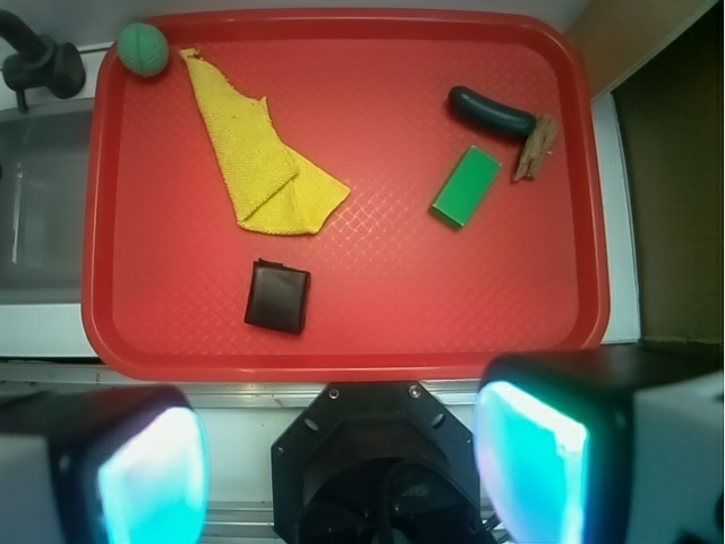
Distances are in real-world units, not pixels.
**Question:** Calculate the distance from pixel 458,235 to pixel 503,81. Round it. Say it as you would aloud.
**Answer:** Fourteen centimetres

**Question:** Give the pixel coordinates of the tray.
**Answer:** 453,328

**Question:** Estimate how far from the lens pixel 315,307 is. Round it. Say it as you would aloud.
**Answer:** Twenty-nine centimetres

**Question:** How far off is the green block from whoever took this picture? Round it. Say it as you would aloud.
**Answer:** Twenty-nine centimetres

